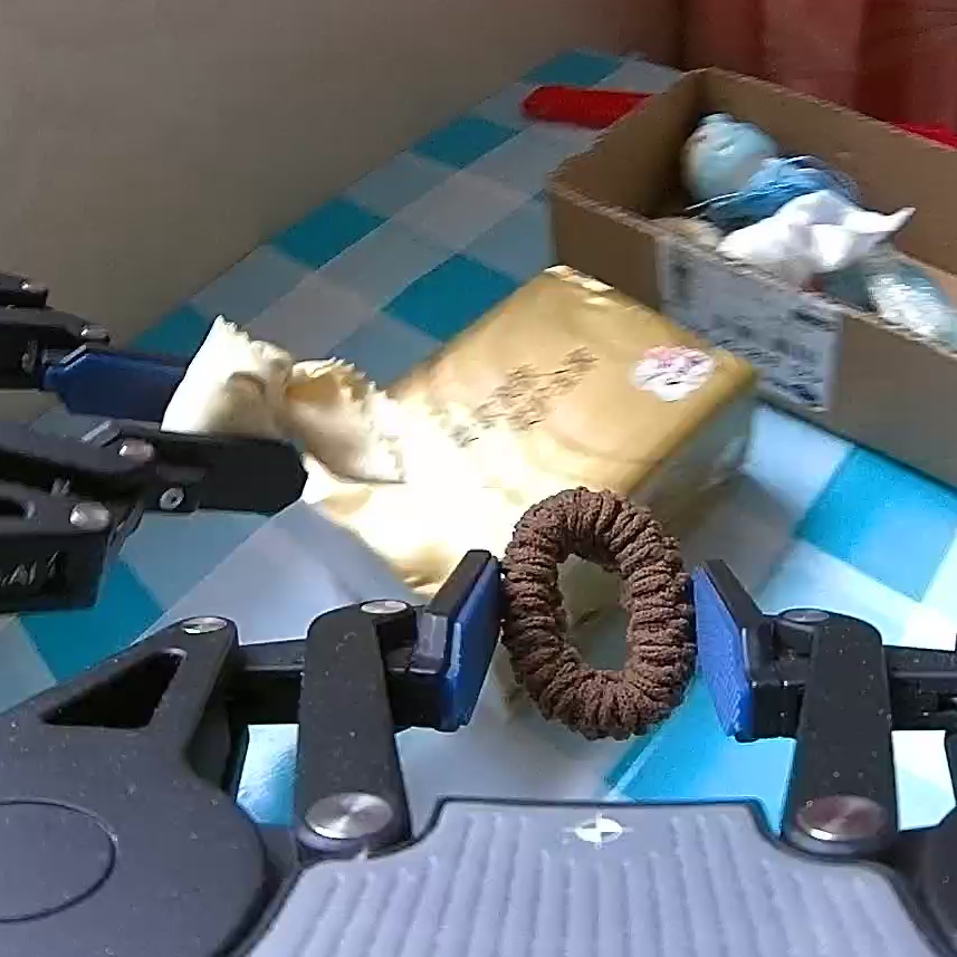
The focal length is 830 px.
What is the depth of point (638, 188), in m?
0.395
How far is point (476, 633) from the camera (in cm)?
11.3
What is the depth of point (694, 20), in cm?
67.1
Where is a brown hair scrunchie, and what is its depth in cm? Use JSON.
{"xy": [611, 532], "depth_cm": 14.5}
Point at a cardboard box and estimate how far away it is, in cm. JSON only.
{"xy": [939, 410], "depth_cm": 28.1}
